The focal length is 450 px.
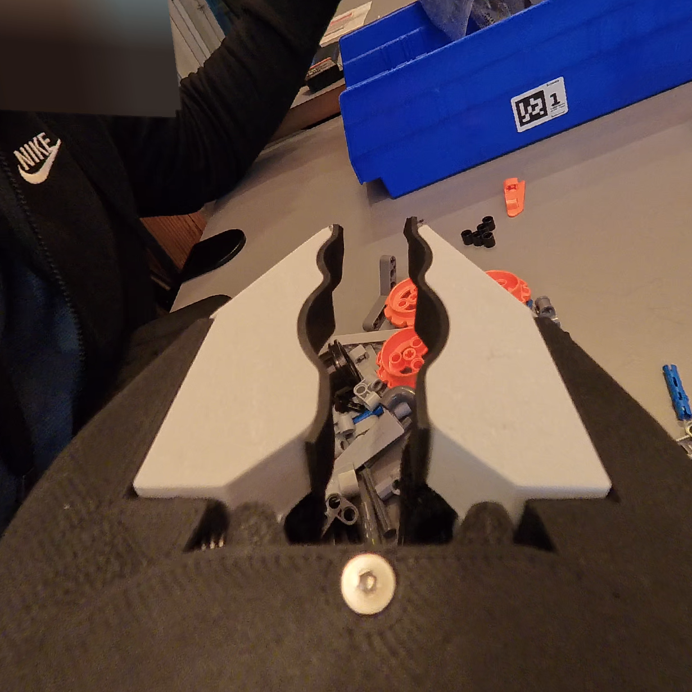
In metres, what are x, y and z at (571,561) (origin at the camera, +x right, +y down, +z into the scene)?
(0.026, 0.024, 0.055)

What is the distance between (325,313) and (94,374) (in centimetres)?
29.1

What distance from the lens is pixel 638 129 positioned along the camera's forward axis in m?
0.297

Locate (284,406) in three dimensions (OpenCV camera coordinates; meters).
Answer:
(-0.010, 0.009, 0.078)

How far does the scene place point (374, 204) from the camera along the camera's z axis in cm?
38.5

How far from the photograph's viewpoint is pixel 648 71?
295 millimetres

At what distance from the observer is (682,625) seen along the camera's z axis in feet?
0.176

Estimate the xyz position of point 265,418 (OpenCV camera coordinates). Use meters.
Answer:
(-0.013, 0.010, 0.076)

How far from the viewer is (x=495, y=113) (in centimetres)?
31.6

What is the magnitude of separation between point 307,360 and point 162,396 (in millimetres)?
25

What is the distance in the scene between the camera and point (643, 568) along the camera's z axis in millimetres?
58

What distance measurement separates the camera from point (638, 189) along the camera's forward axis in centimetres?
26.0

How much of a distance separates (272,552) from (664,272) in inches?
9.49

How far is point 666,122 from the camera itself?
0.287 m

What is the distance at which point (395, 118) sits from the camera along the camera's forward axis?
315 mm

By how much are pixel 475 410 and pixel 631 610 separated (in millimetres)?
31

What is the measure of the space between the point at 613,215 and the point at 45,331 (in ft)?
1.200
